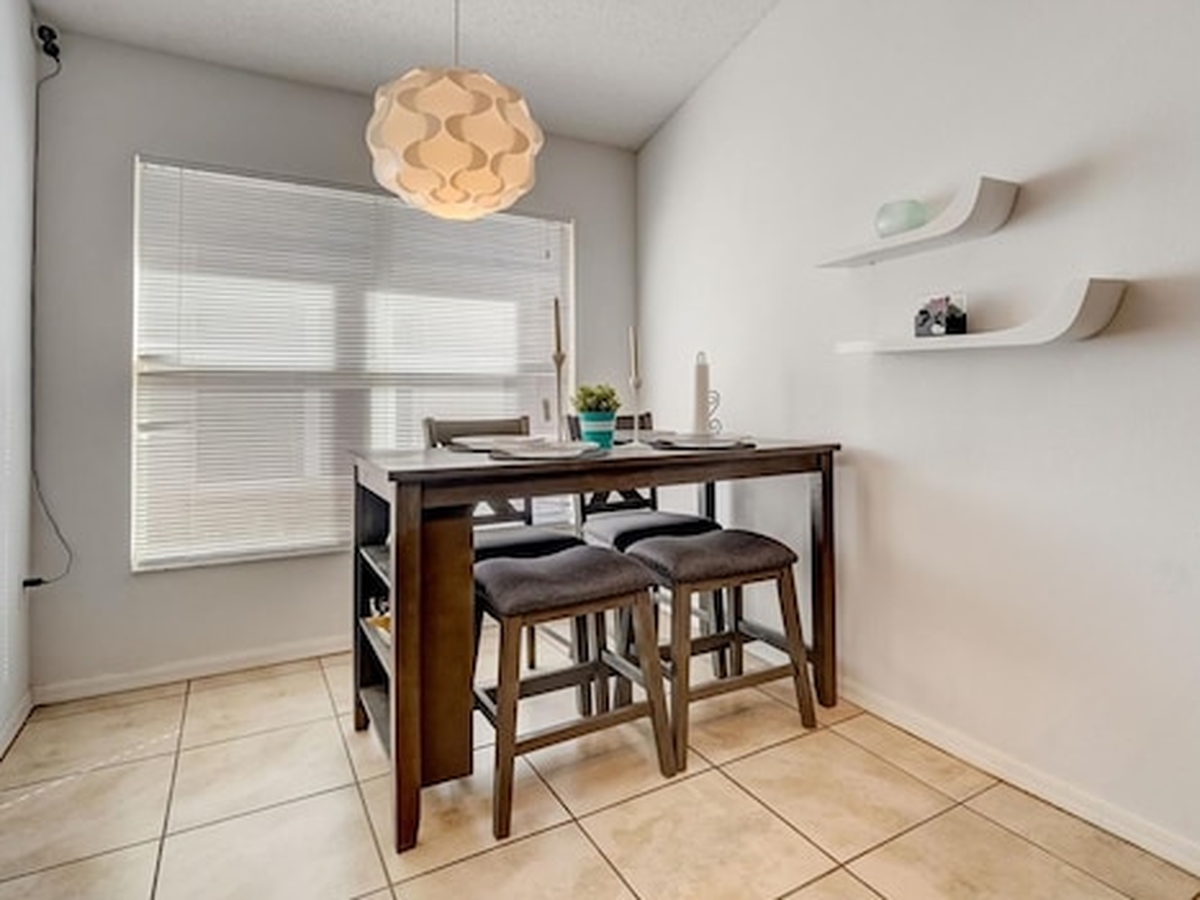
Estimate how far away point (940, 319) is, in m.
2.076
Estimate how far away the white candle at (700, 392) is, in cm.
248.4
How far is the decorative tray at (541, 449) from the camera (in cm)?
207.0
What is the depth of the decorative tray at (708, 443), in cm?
234.6
